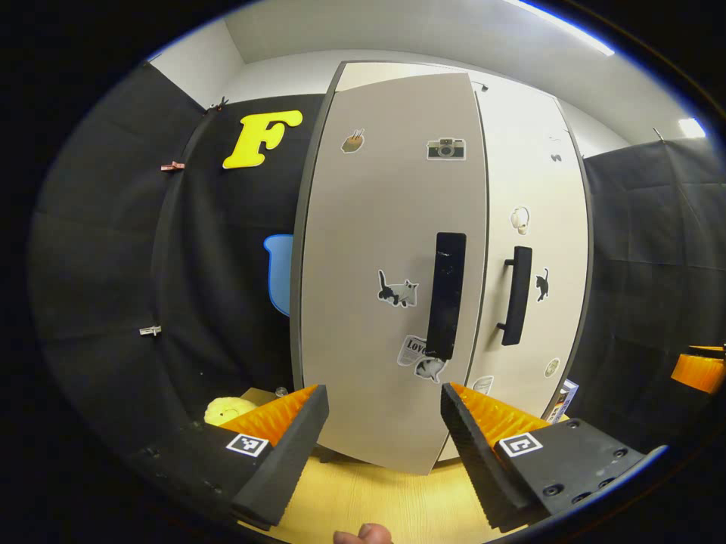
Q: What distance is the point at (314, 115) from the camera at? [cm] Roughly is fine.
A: 76 cm
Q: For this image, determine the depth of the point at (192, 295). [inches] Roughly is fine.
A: 29 in
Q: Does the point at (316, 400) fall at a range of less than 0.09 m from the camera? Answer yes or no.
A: No
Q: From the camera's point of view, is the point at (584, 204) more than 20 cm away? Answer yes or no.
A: Yes
